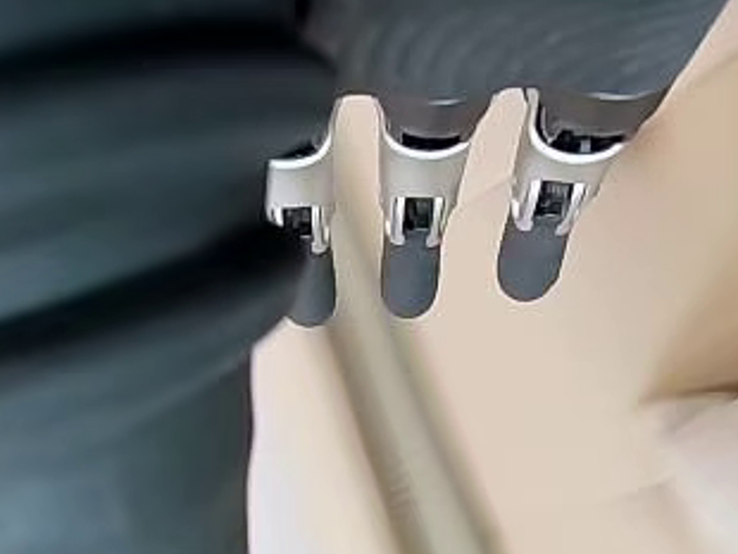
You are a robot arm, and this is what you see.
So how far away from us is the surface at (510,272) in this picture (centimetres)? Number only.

18.0

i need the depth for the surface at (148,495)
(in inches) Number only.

2.5

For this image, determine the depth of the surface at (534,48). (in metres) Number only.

0.091

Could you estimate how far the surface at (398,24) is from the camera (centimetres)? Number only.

8.2

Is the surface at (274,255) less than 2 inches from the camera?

no

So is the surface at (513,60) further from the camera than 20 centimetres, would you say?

no

